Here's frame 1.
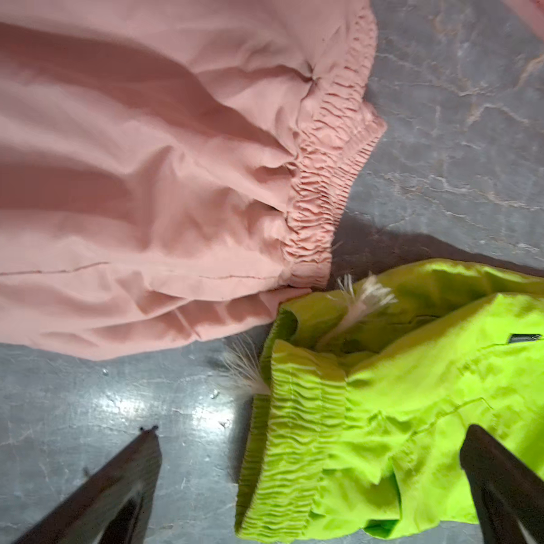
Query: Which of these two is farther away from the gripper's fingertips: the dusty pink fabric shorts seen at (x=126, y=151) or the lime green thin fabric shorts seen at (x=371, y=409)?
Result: the dusty pink fabric shorts
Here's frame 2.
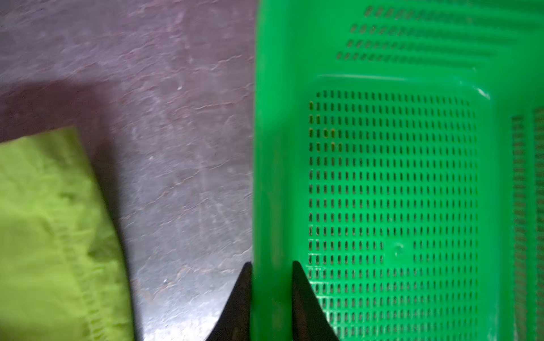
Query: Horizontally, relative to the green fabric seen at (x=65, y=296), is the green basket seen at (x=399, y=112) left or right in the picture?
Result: right
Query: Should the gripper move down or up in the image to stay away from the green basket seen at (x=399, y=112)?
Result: down
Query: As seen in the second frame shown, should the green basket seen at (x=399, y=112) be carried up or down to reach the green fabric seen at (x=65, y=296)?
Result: down
